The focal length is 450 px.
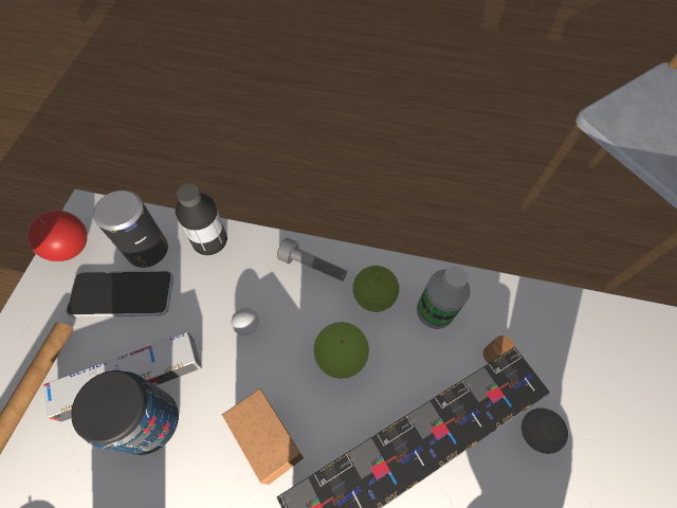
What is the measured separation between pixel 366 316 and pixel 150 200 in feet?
3.956

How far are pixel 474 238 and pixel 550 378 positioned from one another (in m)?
0.968

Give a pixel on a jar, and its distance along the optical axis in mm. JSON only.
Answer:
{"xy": [124, 413], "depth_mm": 483}

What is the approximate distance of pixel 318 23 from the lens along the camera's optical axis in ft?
6.854

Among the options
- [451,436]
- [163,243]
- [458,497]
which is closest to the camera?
[451,436]

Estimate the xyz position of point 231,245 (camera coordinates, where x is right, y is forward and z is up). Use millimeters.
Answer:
(-175, 729, 15)

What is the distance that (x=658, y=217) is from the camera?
64.06 inches

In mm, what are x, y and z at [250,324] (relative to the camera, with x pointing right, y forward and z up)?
(-125, 631, -99)

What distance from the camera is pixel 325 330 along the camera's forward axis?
0.605 metres

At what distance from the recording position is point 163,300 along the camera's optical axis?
673 mm

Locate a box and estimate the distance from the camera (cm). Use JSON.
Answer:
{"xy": [422, 439], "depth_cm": 40.9}

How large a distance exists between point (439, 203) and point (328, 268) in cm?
104.3

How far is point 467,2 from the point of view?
2.193 meters

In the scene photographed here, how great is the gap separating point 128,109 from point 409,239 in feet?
4.082

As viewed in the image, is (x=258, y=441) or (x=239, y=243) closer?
(x=258, y=441)

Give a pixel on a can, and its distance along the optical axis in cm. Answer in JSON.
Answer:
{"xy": [131, 228], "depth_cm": 61.1}

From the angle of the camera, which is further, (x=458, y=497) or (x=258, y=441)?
(x=458, y=497)

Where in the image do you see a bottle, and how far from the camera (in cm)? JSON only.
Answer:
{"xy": [200, 220], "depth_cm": 63.7}

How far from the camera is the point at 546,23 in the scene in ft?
6.996

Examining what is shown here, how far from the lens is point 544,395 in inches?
16.95

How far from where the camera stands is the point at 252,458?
503 millimetres
